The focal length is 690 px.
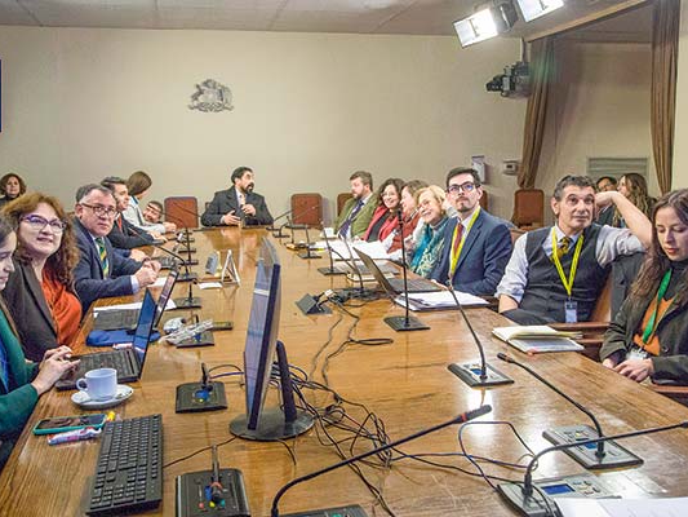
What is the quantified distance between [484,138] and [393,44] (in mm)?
1646

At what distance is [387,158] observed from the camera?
8469 millimetres

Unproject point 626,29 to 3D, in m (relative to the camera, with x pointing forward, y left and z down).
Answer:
(8.03, -3.30, -2.68)

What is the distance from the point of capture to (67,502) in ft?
3.86

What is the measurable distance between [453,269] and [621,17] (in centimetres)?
526

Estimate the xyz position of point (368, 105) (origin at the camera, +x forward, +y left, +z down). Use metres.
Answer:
(8.33, -0.30, -1.85)

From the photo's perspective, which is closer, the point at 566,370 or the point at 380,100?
the point at 566,370

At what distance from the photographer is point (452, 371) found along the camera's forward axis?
6.15 ft

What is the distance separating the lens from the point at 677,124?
5.64m

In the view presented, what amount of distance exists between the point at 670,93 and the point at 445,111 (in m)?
2.67

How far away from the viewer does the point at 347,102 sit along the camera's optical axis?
325 inches

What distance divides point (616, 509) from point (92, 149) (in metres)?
7.51

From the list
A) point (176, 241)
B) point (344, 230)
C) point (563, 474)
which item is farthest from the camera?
point (344, 230)

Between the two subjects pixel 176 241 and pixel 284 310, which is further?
pixel 176 241

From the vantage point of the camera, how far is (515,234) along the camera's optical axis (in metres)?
4.69

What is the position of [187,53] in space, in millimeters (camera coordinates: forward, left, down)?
(7764, 1765, -2312)

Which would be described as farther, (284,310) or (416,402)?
(284,310)

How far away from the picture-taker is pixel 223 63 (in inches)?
310

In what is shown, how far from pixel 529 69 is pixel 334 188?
2819 mm

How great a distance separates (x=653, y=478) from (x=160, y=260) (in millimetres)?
3358

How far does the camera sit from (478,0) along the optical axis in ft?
21.0

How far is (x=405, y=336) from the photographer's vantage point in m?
2.27

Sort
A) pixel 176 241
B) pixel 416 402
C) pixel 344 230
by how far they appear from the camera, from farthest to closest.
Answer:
pixel 344 230, pixel 176 241, pixel 416 402
